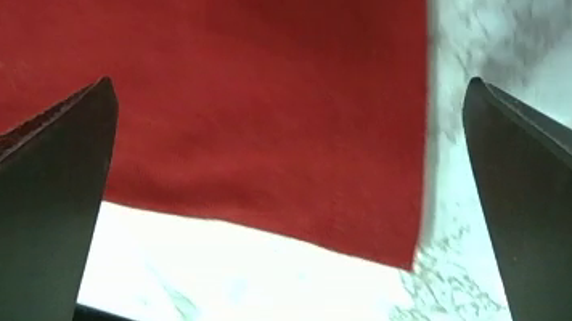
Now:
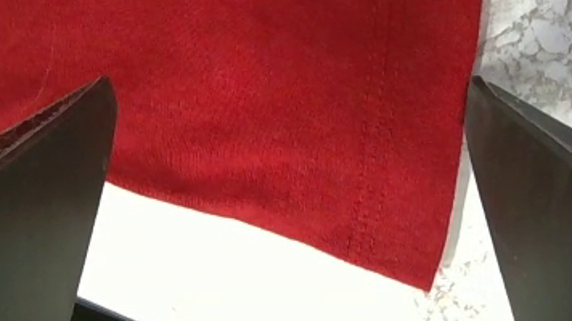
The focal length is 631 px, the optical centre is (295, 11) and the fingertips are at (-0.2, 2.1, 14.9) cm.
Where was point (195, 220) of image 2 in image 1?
[180, 225]
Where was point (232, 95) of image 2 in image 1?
[203, 105]
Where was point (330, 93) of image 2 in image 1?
[297, 97]
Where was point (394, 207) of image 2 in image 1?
[370, 196]
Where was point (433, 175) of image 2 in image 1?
[402, 163]
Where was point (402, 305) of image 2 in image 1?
[388, 284]
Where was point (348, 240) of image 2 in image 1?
[329, 230]
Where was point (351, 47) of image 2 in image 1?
[311, 52]
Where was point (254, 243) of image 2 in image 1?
[239, 241]
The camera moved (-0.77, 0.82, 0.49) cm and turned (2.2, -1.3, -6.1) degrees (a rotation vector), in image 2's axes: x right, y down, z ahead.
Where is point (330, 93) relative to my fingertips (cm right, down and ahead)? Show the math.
Same point in image 1: (297, 97)
Lens distortion: small
Corrected for the turn = (297, 97) rotated by (-2.2, 1.3, 6.1) degrees = (301, 122)
Parallax in x = 301 - 330 = -29 px
Pixels from centre = 301 - 295 = 6 px
Depth = (focal length · move right - pixels from centre · move ahead) / parallax = (631 · (-0.77) - 6 · 0.49) / (-29) = (-485.87 - 2.94) / (-29) = -488.81 / (-29) = 16.9 cm
Right of the camera = (x - centre x) · depth / focal length = (330 - 295) · 16.9 / 631 = 0.9 cm
Down from the camera = (y - centre y) · depth / focal length = (93 - 11) · 16.9 / 631 = 2.2 cm
From the fingertips = (right, down, depth) - fingertips = (0.9, 2.2, 16.9) - (-0.2, 2.1, 14.9) = (1.1, 0.1, 2.0) cm
Between the fingers? maybe
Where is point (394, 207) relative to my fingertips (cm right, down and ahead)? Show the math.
Same point in image 1: (370, 196)
Lens distortion: small
Corrected for the turn = (370, 196) rotated by (-2.2, 1.3, 6.1) degrees = (364, 231)
Parallax in x = 364 - 394 = -30 px
Pixels from centre = 364 - 295 = 69 px
Depth = (focal length · move right - pixels from centre · move ahead) / parallax = (631 · (-0.77) - 69 · 0.49) / (-30) = (-485.87 - 33.81) / (-30) = -519.68 / (-30) = 17.3 cm
Right of the camera = (x - centre x) · depth / focal length = (394 - 295) · 17.3 / 631 = 2.7 cm
Down from the camera = (y - centre y) · depth / focal length = (207 - 11) · 17.3 / 631 = 5.4 cm
From the fingertips = (right, down, depth) - fingertips = (2.7, 5.4, 17.3) - (-0.2, 2.1, 14.9) = (2.9, 3.3, 2.4) cm
Between the fingers? no
